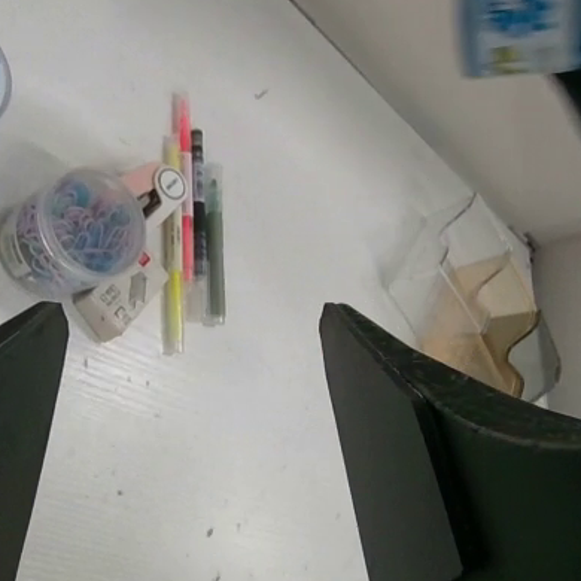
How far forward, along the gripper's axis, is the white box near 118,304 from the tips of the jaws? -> ~10.3 centimetres
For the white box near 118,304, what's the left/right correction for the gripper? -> left by 4.8 centimetres
